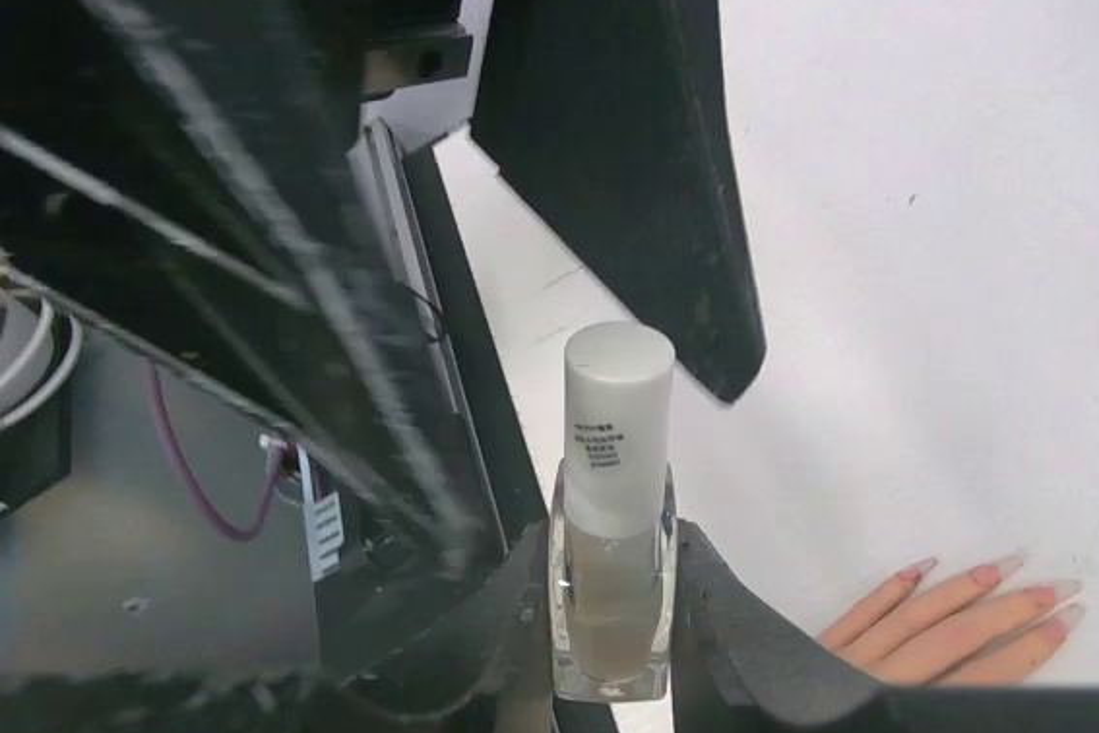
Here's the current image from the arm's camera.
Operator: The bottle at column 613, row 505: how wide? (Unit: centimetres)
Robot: 2.0 centimetres
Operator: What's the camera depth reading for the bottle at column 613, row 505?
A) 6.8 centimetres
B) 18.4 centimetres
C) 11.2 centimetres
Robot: C) 11.2 centimetres
